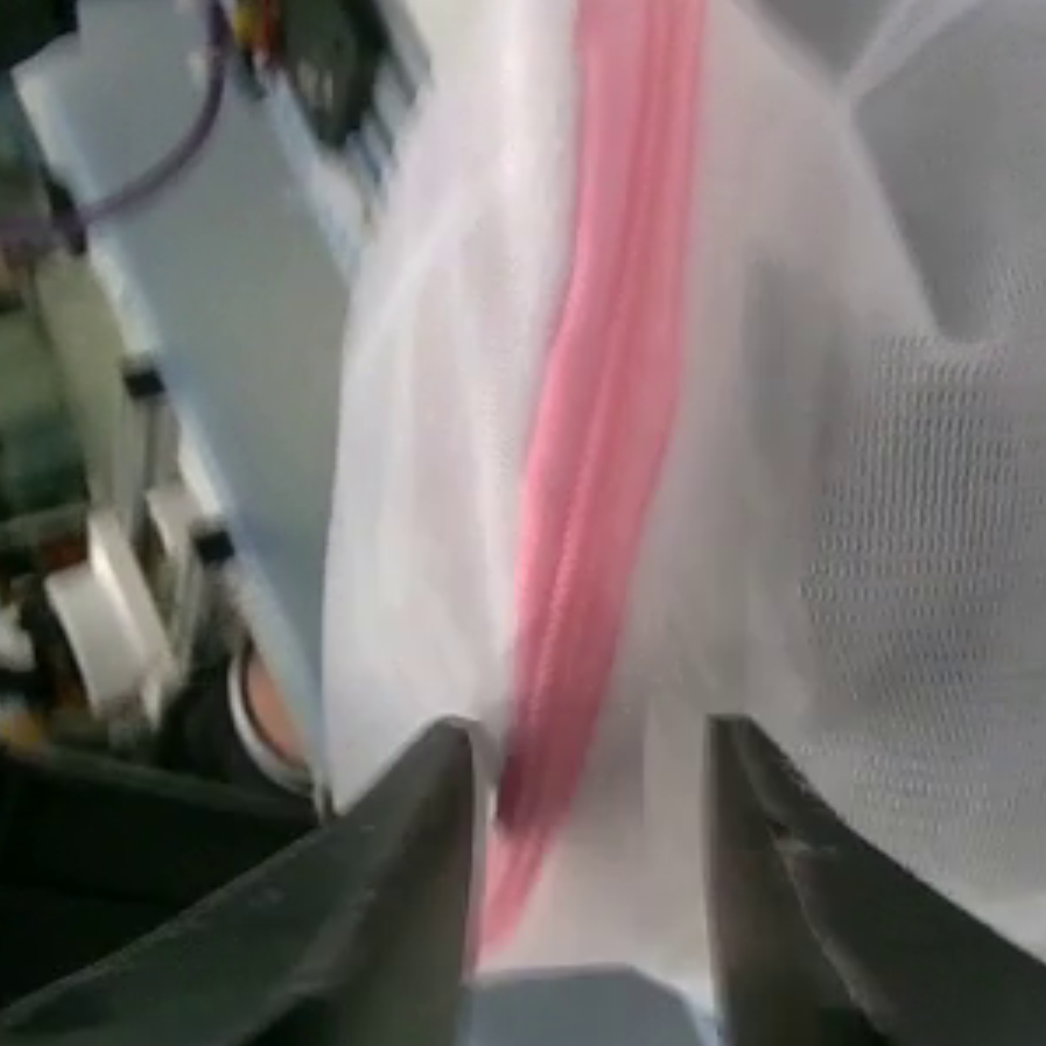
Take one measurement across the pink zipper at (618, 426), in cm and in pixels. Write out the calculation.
Physical size: about 1.4 cm
Endpoints: (535, 417), (671, 433)
Apparent size = sqrt((671 - 535)^2 + (433 - 417)^2) = 137 px
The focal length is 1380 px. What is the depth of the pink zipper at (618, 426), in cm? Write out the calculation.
Depth = focal length * physical size / apparent size = 1380 * 1.4 / 137 = 14.1 cm
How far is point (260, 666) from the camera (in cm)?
101.2
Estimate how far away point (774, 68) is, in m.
0.150
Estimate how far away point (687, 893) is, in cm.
16.0
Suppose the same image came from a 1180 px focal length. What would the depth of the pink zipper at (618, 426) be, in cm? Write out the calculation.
Depth = focal length * physical size / apparent size = 1180 * 1.4 / 137 = 12.1 cm
